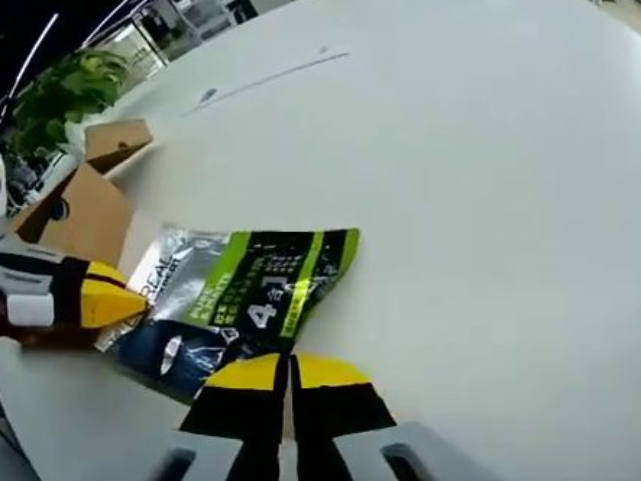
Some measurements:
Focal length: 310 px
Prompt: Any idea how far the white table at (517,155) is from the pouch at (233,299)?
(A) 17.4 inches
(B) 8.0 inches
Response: (B)

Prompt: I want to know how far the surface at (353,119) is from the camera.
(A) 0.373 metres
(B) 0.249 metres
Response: (B)

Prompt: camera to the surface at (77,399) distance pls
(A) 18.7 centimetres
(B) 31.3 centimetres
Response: (A)

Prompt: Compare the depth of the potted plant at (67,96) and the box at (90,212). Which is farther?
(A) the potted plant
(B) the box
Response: (A)

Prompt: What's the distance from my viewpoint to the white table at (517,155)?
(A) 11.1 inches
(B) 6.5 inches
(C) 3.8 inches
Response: (B)

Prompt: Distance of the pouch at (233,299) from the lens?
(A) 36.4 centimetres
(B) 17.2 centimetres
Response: (B)

